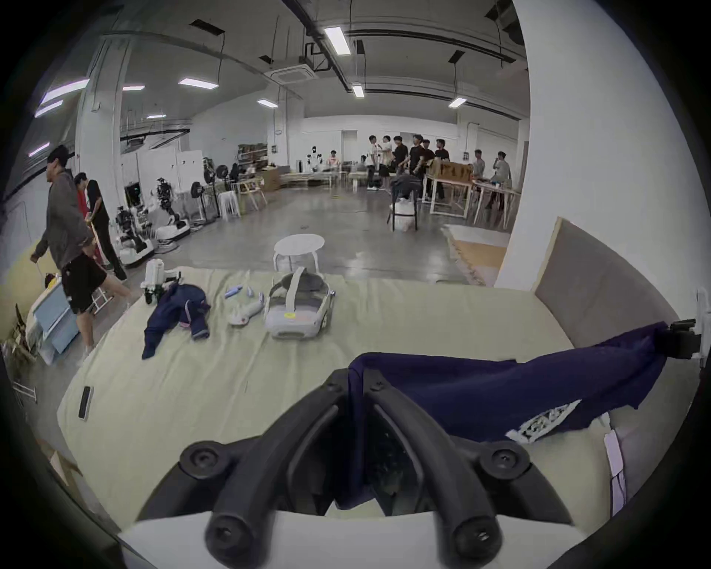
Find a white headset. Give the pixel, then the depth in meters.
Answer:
(298,311), 0.563 meters

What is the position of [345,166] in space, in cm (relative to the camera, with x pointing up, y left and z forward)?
(373.2, 32.9, 592.9)

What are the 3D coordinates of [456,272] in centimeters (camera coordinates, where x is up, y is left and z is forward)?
(13.3, -100.1, 193.5)

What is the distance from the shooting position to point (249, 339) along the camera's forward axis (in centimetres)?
56.2

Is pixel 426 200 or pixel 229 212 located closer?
pixel 229 212

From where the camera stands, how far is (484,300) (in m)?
0.740

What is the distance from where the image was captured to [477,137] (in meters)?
4.695

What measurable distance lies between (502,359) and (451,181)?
3.798 metres

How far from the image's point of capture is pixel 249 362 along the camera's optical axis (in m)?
0.494

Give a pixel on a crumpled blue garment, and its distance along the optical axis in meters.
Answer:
[177,311], 0.576 meters

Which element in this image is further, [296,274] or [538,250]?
[538,250]

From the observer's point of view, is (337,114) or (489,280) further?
(337,114)

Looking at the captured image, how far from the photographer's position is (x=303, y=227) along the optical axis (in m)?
2.960

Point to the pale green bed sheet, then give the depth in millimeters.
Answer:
(215,384), 424 millimeters

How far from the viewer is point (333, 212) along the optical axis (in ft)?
11.780

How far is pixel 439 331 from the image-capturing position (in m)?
0.605

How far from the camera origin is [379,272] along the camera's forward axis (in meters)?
1.904

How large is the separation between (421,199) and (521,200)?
13.048ft

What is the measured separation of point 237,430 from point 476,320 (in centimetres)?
76.5

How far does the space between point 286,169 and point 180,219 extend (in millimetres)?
4497
